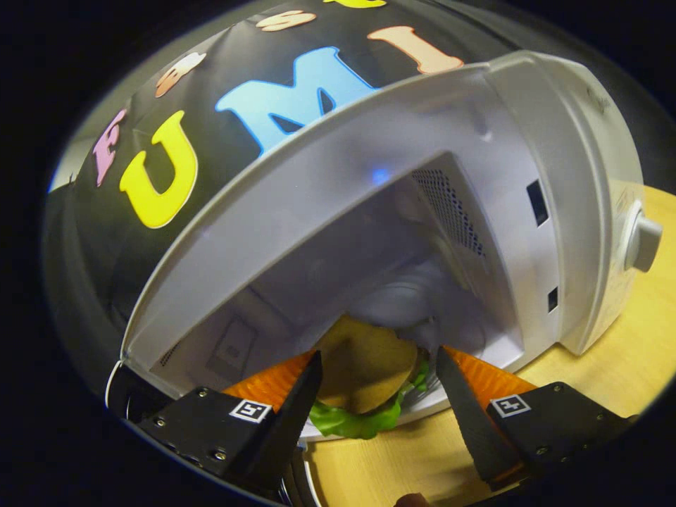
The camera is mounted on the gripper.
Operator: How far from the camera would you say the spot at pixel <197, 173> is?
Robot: 49.2 cm
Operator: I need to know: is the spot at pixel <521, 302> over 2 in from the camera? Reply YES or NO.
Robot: YES
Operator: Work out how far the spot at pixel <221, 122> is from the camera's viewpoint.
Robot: 44.7 cm
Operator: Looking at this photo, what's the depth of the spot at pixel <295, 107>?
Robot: 43.7 cm
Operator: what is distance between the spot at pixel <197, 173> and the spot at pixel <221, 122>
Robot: 16.2 cm
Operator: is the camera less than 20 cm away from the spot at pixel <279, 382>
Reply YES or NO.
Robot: YES
